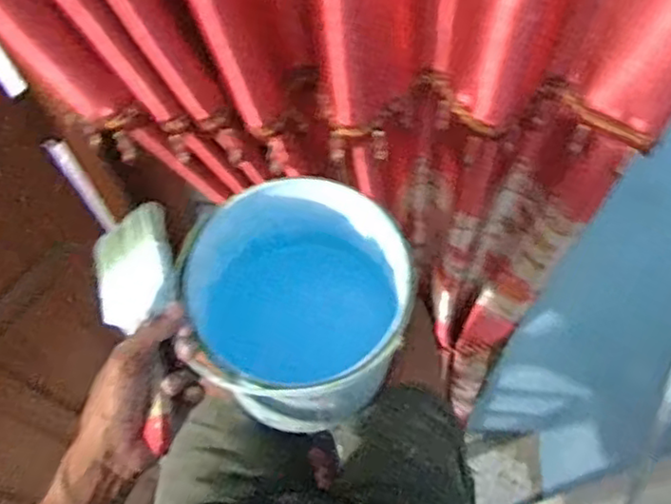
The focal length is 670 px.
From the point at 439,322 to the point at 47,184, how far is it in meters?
0.734

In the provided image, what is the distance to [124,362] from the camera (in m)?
0.464

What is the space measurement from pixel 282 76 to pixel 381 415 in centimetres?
35.4

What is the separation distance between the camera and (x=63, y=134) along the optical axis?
1.002 m

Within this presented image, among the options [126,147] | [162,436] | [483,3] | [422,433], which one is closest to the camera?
[162,436]

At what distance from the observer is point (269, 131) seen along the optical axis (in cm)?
72.4

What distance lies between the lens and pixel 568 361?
6.845 feet

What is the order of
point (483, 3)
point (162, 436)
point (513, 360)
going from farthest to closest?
point (513, 360), point (483, 3), point (162, 436)

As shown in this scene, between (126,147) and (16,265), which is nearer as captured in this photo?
(126,147)

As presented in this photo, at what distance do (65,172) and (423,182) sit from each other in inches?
21.74

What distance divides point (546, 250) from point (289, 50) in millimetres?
548

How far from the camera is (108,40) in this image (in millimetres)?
610

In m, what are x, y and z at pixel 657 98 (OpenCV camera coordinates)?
(0.312, -0.149, 0.653)

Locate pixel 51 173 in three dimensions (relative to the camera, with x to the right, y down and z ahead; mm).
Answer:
(-435, -120, 1033)

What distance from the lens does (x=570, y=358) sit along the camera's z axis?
2077 millimetres

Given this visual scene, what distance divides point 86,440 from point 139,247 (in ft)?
0.489

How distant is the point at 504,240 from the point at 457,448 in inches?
20.26

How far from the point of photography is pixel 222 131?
73.0cm

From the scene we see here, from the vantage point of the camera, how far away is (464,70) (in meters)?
0.675

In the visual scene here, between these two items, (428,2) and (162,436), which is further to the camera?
(428,2)

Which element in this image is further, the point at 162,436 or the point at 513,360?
the point at 513,360

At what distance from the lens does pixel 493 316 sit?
137.4cm

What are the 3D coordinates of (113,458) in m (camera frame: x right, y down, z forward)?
(-0.153, 0.142, 0.463)
